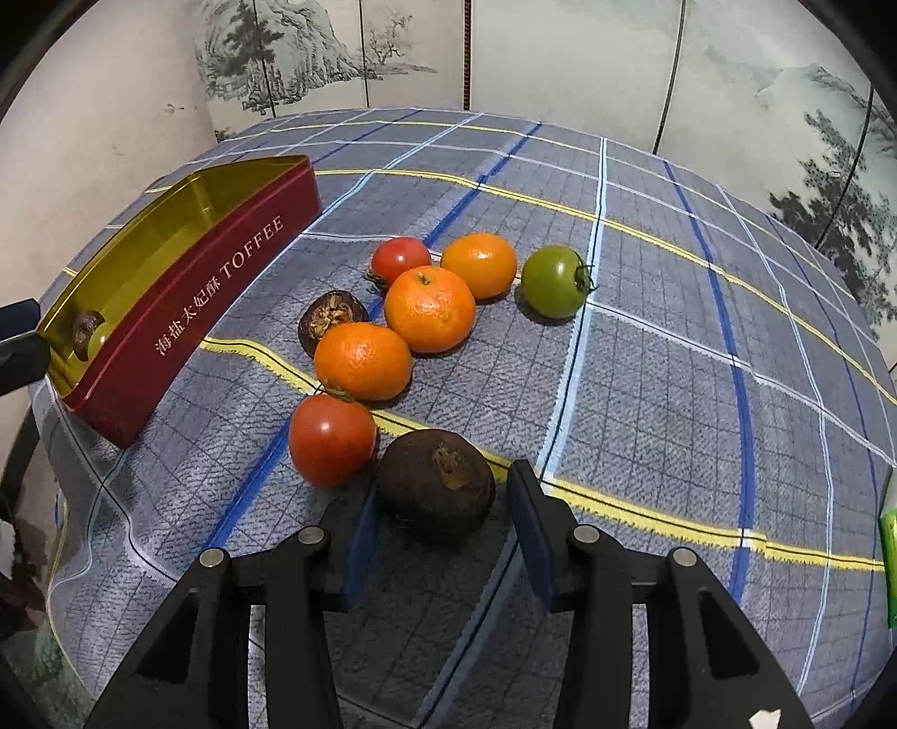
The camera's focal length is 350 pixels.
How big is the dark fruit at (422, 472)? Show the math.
Physical span ~ 3.7 cm
Edges: (387, 448), (485, 517)
Span in pixels = sqrt((485 - 387)**2 + (517 - 448)**2) = 120 px
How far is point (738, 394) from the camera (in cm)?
14.2
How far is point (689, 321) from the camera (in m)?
0.173
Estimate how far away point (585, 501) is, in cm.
11.8
